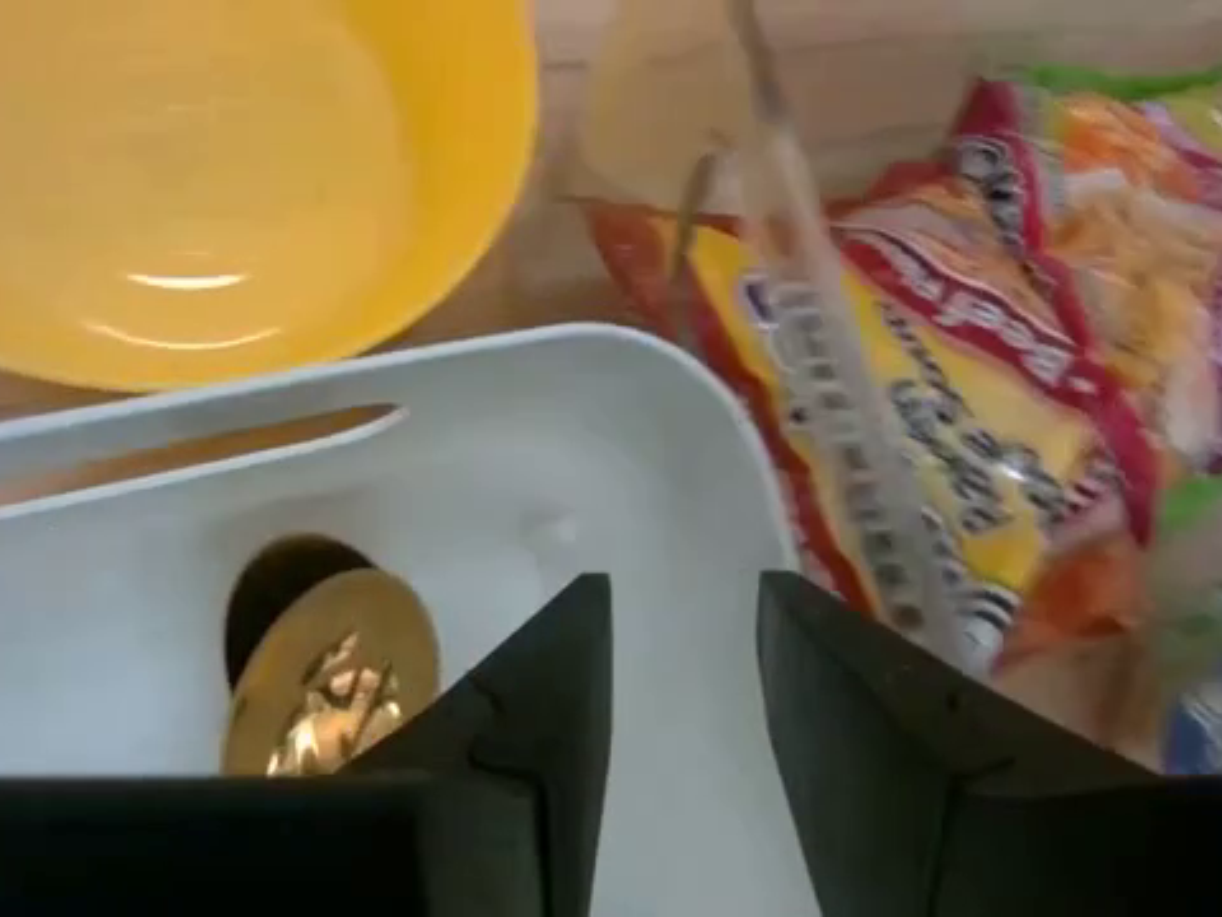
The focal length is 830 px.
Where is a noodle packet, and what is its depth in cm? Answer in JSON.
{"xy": [1106, 174], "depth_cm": 21.0}
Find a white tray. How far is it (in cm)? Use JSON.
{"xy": [14, 625], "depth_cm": 13.7}
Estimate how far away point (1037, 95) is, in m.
0.213
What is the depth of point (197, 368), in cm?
15.1
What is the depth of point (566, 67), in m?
0.204
